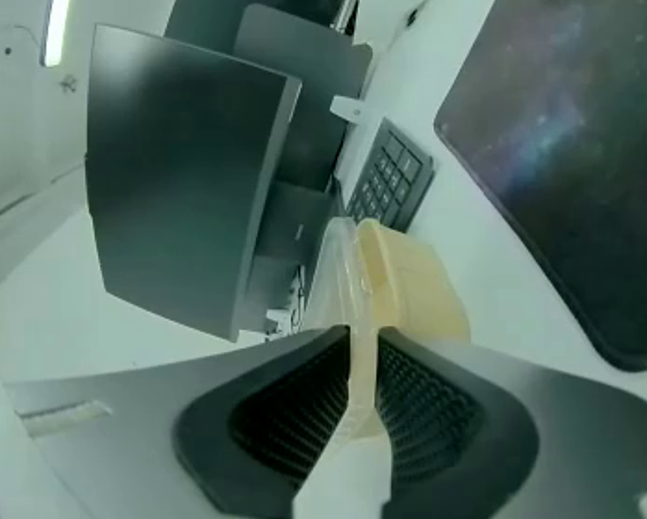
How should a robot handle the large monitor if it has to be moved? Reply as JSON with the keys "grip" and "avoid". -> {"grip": "hold the frame or stand firmly", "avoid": "pressing on the screen"}
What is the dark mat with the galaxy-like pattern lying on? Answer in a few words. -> A white desk surface
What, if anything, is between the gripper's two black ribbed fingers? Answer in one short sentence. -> The gripper is holding a pale, partly see-through plastic-looking item.
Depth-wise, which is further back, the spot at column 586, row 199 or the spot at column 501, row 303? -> the spot at column 501, row 303
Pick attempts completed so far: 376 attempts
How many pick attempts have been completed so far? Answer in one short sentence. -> So far, 376 attempts have been completed.
